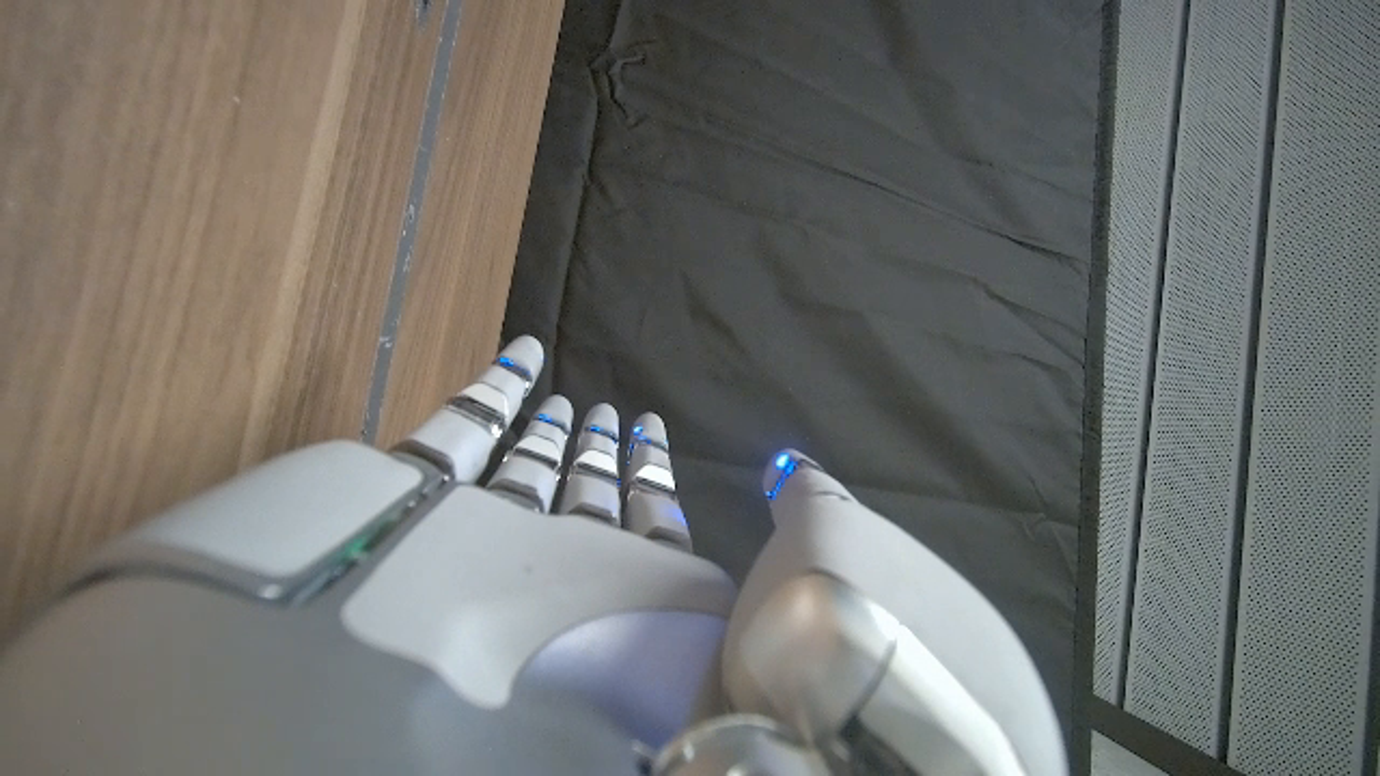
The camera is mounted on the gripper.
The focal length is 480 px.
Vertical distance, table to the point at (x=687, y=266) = 186 mm
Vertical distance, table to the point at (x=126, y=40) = 0 mm
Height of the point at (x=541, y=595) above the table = 104 mm
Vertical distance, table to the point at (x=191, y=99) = 0 mm
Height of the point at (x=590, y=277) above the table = 78 mm
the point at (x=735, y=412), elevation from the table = 270 mm
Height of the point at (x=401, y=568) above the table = 87 mm
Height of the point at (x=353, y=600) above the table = 84 mm
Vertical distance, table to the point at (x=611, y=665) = 114 mm
